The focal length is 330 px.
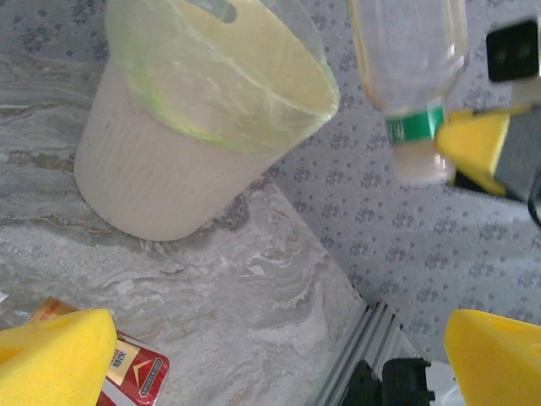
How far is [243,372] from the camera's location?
1.509ft

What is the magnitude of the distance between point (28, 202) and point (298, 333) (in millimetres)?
444

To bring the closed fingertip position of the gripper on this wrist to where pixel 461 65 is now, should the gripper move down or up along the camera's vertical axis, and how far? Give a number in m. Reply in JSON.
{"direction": "up", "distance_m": 0.116}

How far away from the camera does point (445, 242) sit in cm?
71.3

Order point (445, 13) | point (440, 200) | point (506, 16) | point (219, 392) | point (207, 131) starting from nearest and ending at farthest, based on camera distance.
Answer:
point (445, 13)
point (207, 131)
point (219, 392)
point (506, 16)
point (440, 200)

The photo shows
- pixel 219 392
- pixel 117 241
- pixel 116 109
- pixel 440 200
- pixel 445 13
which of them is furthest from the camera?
pixel 440 200

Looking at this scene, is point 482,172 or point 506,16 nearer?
point 482,172

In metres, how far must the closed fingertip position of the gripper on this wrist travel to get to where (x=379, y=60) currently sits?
0.172

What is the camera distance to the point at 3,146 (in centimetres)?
42.2

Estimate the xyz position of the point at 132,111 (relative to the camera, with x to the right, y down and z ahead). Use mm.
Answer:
(-146, -95, 339)

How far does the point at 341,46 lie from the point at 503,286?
0.609 metres

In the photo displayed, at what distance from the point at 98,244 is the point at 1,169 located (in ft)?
0.478

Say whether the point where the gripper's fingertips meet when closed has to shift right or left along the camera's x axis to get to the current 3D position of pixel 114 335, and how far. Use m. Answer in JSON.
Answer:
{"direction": "left", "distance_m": 0.047}

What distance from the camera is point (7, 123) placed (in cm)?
44.4

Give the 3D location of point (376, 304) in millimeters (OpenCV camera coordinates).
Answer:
(247, 246, 802)

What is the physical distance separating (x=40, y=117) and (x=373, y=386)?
26.35 inches

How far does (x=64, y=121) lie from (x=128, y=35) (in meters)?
0.296

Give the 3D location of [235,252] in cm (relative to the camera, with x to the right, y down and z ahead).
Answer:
(-6.9, 8.6, 58.3)

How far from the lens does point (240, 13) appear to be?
0.479m

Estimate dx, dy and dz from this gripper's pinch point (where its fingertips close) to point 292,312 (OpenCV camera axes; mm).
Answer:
(30, 158, 495)

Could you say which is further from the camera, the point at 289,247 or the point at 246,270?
the point at 289,247

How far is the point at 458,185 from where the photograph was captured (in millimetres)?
259

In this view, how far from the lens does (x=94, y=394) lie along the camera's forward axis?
8.6 cm

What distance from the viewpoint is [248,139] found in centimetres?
33.5

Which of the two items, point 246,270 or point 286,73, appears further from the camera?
point 246,270

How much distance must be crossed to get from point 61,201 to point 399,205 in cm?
64.2

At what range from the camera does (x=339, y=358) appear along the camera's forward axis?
602 millimetres
